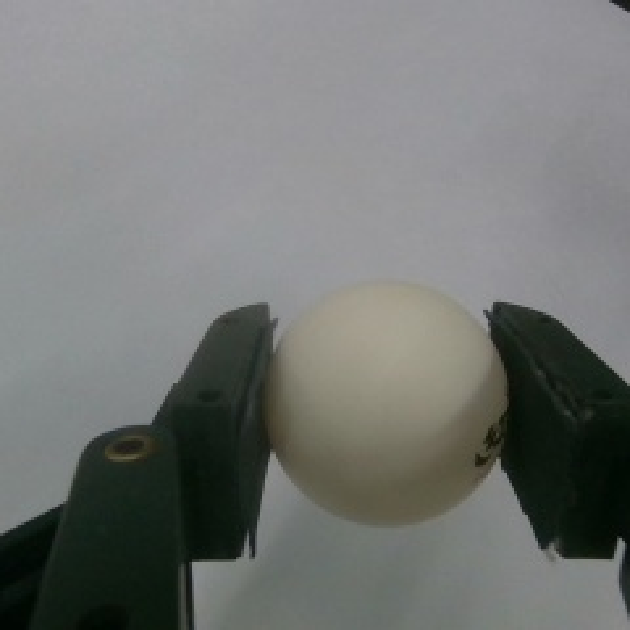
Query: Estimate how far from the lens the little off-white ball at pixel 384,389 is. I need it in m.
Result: 0.07 m
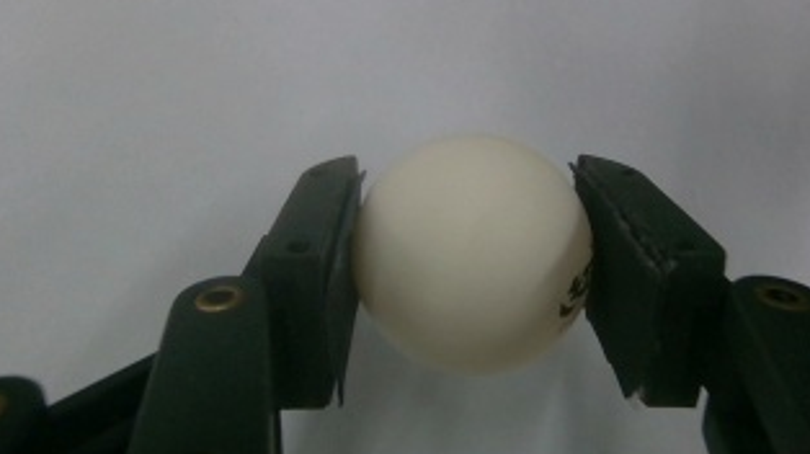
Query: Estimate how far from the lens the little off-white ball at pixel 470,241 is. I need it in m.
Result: 0.07 m
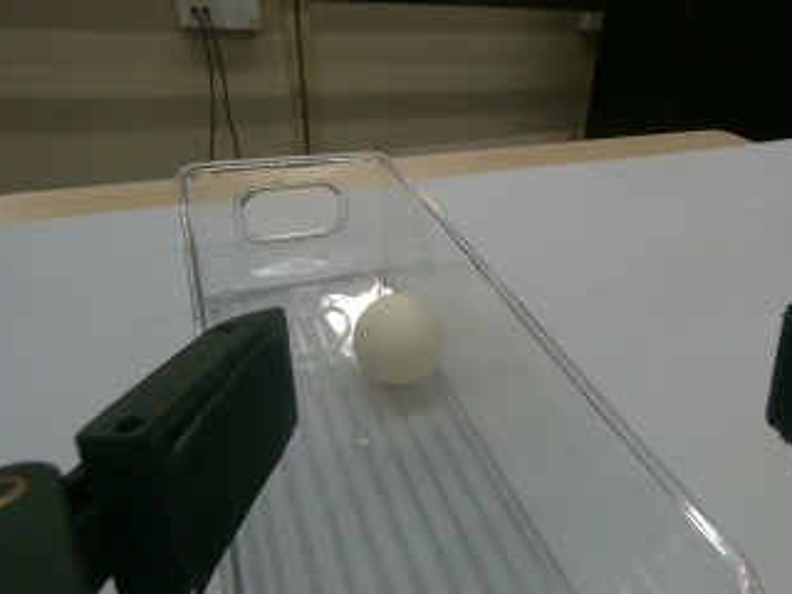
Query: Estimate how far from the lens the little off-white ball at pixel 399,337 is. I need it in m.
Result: 0.24 m
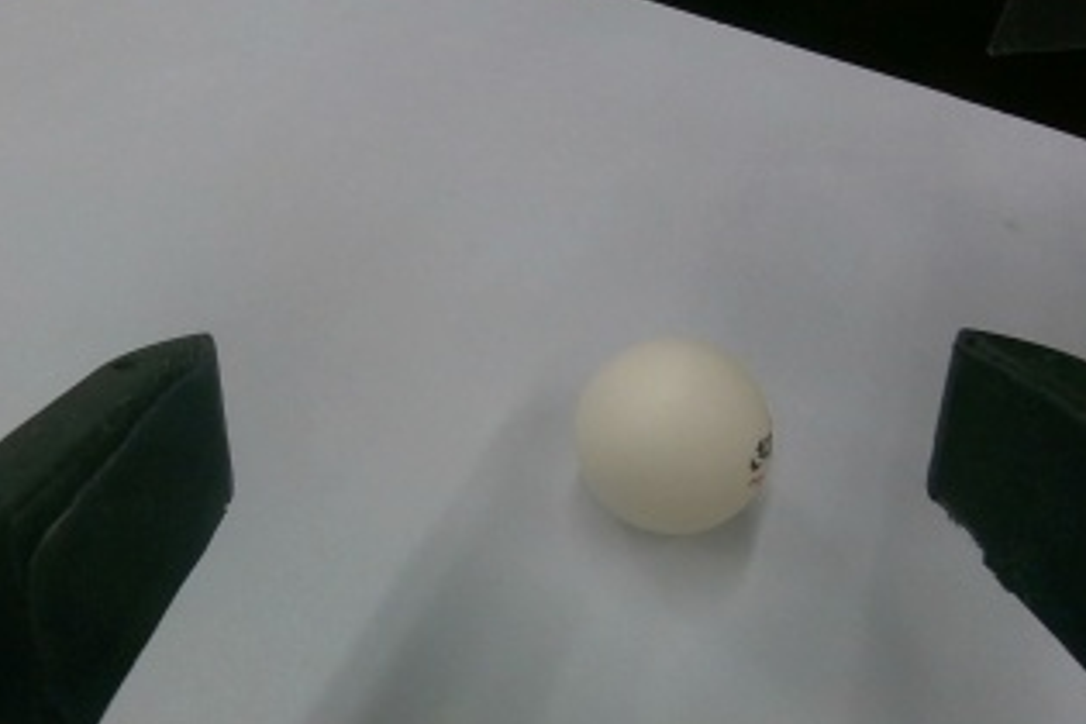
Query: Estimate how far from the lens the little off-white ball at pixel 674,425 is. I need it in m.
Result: 0.14 m
